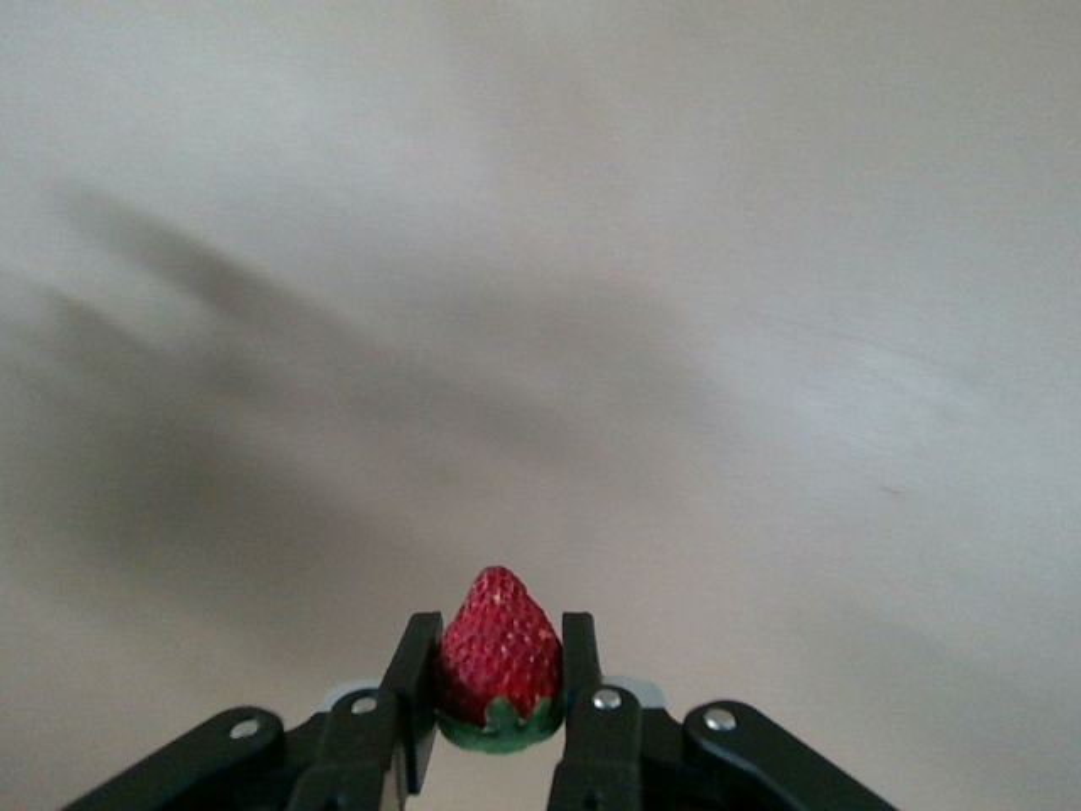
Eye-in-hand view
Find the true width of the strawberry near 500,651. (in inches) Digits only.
1.0

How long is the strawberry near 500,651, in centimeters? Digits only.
3.7

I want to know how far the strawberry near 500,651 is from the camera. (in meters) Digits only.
0.133

